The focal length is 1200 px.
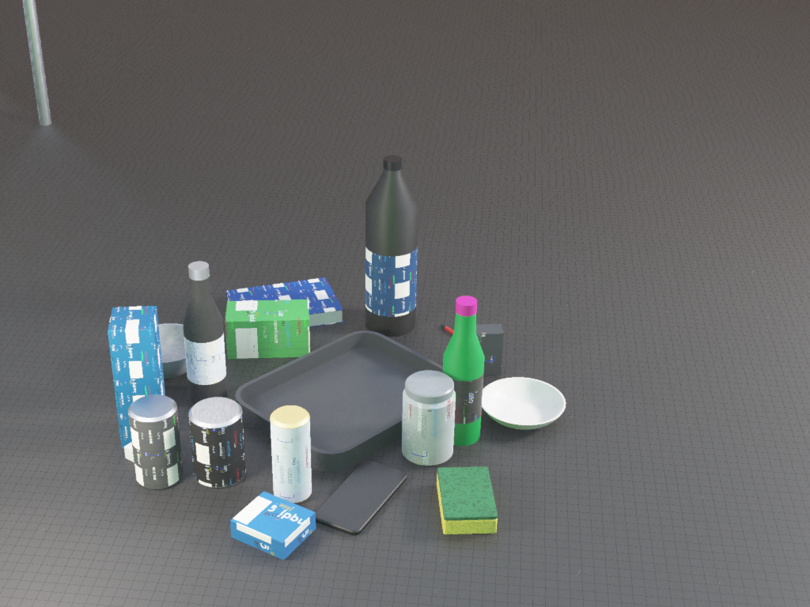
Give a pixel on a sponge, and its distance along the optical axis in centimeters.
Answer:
(466,500), 162.0 centimeters

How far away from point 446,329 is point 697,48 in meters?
1.862

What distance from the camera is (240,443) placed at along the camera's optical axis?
5.481ft

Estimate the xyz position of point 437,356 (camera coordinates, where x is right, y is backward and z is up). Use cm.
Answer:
(5.5, -200.2, -8.9)

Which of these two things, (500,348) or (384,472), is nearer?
(384,472)

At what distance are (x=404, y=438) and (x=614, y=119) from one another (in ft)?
5.026

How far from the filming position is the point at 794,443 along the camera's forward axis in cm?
180.2

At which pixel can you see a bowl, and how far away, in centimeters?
[523,402], 187.9 centimeters

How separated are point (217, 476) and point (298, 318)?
0.375 meters

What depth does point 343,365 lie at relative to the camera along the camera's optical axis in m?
1.967

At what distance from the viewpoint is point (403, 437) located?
5.690 ft

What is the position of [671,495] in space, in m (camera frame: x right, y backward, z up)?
(0.375, -1.686, -0.272)

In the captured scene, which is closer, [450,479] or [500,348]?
[450,479]

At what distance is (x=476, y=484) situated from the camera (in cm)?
165.2

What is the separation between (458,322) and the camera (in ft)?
5.579

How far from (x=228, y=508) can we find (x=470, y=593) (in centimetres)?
36.3

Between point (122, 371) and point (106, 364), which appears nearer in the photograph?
point (122, 371)

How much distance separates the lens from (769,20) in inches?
150.67

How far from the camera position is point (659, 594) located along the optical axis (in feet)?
4.956
